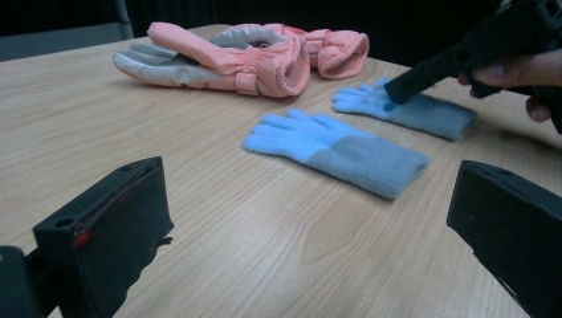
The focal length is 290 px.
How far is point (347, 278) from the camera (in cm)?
14.2
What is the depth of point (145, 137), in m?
0.240
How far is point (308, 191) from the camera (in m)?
0.194
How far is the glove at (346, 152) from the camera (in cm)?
23.1
